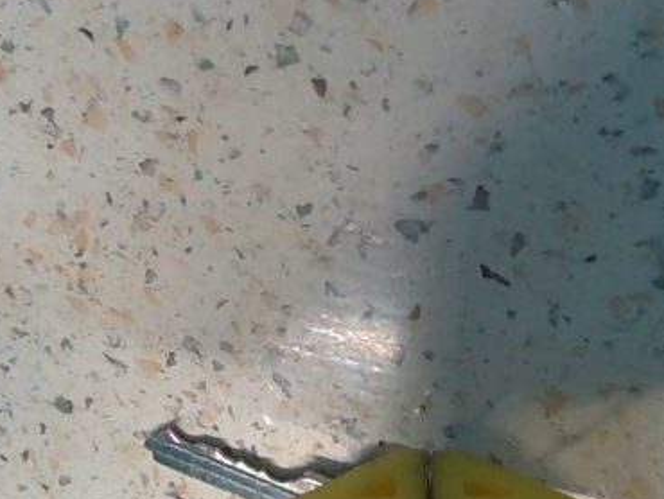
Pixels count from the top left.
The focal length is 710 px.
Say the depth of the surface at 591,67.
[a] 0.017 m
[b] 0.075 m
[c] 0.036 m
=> b
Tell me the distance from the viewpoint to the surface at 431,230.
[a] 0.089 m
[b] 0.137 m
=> a
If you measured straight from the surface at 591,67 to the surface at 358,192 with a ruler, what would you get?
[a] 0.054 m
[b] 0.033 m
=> b
